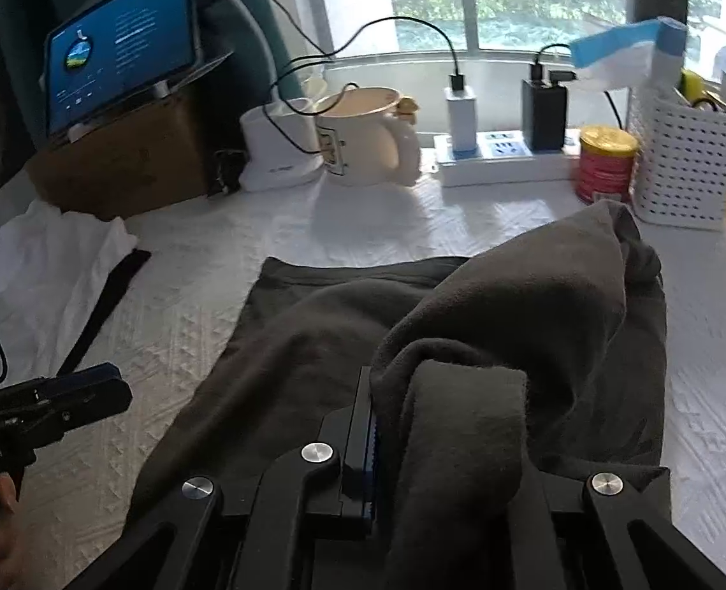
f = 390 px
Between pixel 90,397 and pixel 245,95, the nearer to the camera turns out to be pixel 90,397.
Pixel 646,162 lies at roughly 25.3 centimeters from the camera.
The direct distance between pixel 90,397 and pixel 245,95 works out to 39.9 centimeters.
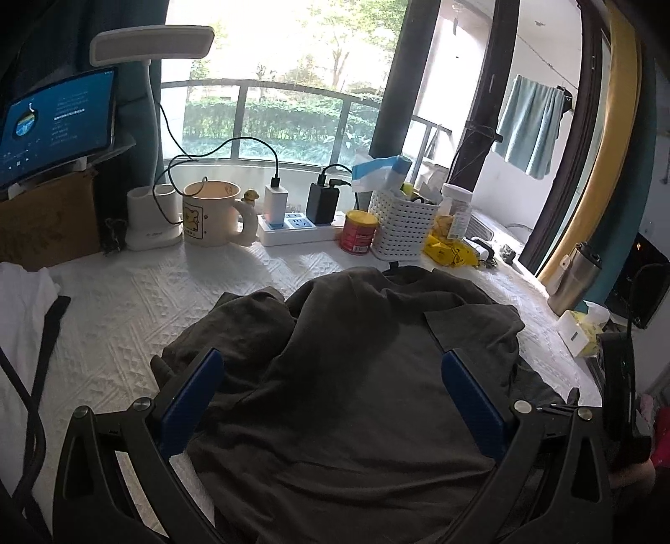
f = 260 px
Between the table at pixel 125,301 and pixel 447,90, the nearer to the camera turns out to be the table at pixel 125,301.
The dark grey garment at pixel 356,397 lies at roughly 21.8 centimeters from the camera.
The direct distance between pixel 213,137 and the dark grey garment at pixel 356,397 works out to 194.0 centimeters.
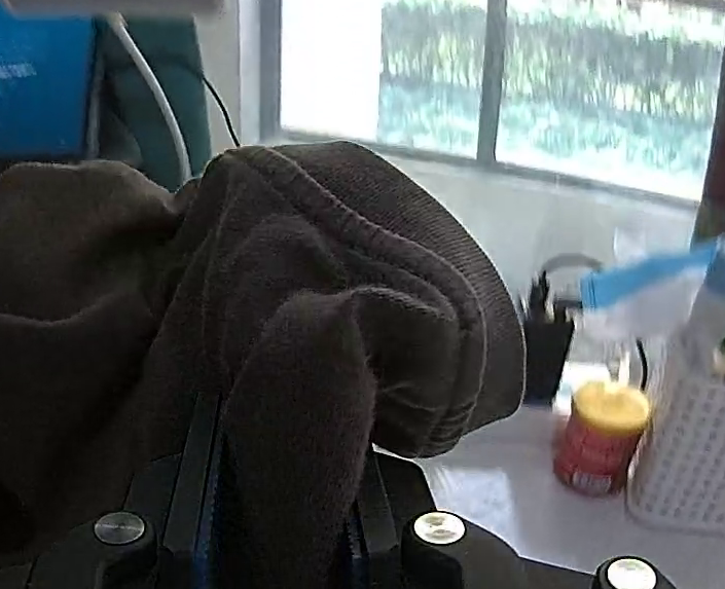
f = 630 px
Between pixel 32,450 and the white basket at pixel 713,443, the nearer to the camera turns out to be pixel 32,450.
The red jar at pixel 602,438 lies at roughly 38.3 centimeters from the camera.
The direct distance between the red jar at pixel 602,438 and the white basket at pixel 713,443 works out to 7.5 centimeters.
